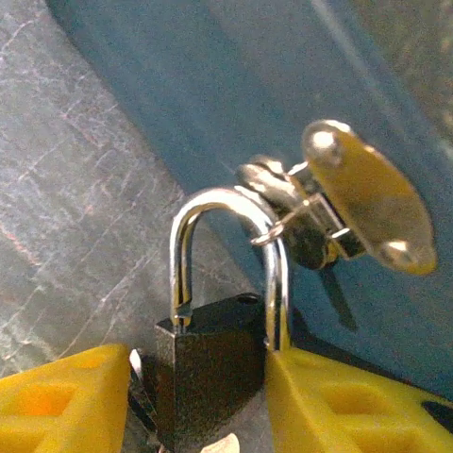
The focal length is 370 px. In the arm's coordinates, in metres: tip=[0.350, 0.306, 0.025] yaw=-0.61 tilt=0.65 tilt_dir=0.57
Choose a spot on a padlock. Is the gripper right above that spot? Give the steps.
Padlock: pixel (212, 378)
Where the gripper would land: (197, 362)
Gap right in the image ~ 0.001 m
Gap up in the image ~ -0.001 m
Image right, in the arm's axes = (cos(yaw), sin(yaw)) = (cos(-0.61), sin(-0.61)) = (0.820, -0.573)
Image up, in the arm's axes = (-sin(yaw), cos(yaw)) = (0.573, 0.820)
Move = gap right * image right + gap up * image up = 0.001 * (0.820, -0.573) + (-0.001) * (0.573, 0.820) = (0.000, -0.001) m
Goal = tip + move = (0.350, 0.306) + (0.000, -0.001) = (0.350, 0.305) m
Distance to move = sqrt(0.000**2 + (-0.001)**2) = 0.001 m
Lined up (within 0.02 m)? 0.001 < 0.02, so yes
